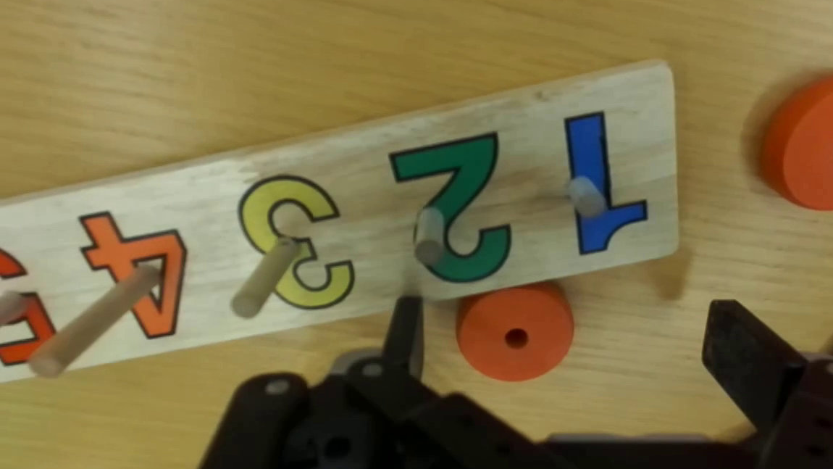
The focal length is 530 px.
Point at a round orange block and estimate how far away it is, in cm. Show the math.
Location: (513, 320)
Edges: (459, 345), (573, 324)
Size in pixels = sqrt((573 - 459)^2 + (345 - 324)^2) = 116 px
True size ≈ 3.5 cm
Distance = focal length * true size / size in pixels = 530 * 3.5 / 116 = 16.0 cm
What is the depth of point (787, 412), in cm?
9.4
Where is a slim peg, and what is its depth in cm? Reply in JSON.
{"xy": [69, 343], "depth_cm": 12.0}
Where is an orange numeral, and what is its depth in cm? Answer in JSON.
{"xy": [117, 253], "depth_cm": 15.0}
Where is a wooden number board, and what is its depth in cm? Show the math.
Location: (478, 159)
Edges: (18, 291), (675, 154)
Size in pixels = sqrt((675 - 18)^2 + (291 - 154)^2) = 671 px
True size ≈ 19.0 cm
Distance = focal length * true size / size in pixels = 530 * 19.0 / 671 = 15.0 cm
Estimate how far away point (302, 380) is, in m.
0.110
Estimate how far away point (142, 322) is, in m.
0.160
